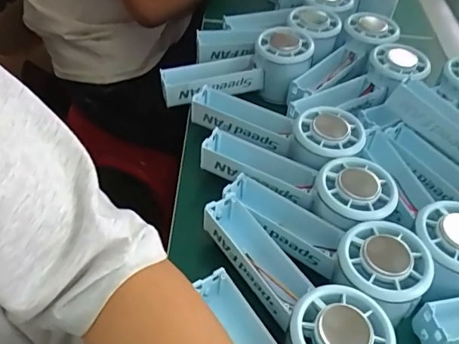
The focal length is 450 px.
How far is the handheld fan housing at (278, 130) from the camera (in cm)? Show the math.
Edge pixels: (191, 115), (365, 143)
Real span ≈ 15.1 cm
Apparent span = √((365 - 191)² + (143 - 115)²) = 176 px
Depth = focal length · real span / apparent span = 450 · 15.1 / 176 = 38.6 cm
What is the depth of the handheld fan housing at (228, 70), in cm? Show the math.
Edge pixels: (160, 70), (310, 65)
Real span ≈ 15.2 cm
Apparent span = √((310 - 160)² + (70 - 65)²) = 150 px
Depth = focal length · real span / apparent span = 450 · 15.2 / 150 = 45.6 cm
